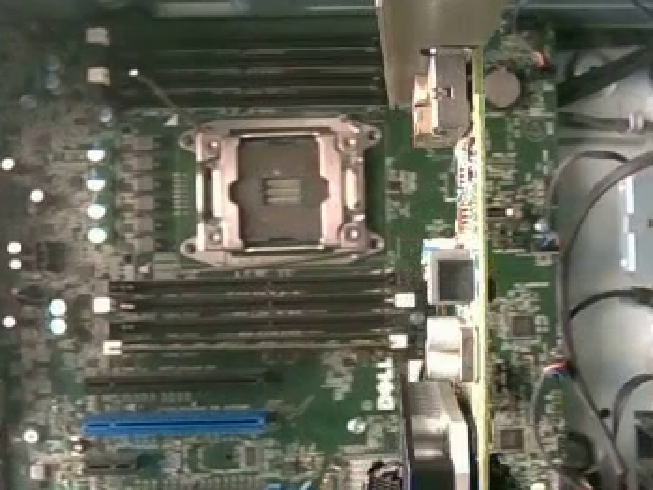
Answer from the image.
[request] How far away from the viewer does the motherboard at column 240, row 382 sit? In centimeters, please. Roughly is fine.
[reply] 38
[request] how far is the motherboard at column 240, row 382 from the gpu at column 448, row 440 in real life
In centimeters, please. Roughly is fine.
[reply] 26
[request] What's the camera's distance to the gpu at column 448, row 440? In centimeters, please. Roughly is fine.
[reply] 13
[request] What's the distance to the point at column 605, row 124 from the camera position? In centimeters, please. Roughly is fine.
[reply] 39
[request] Say the depth of the point at column 543, row 236. In centimeters, please. Roughly is fine.
[reply] 37
[request] Let me know the depth of the point at column 307, row 124. In centimeters, please. Roughly is fine.
[reply] 38
[request] How far from the camera would you say the point at column 236, row 201 is? In centimeters, please. Roughly is fine.
[reply] 38
[request] How far does the point at column 206, row 28 lie from the point of view of this shot? In centimeters, please. Roughly is fine.
[reply] 39
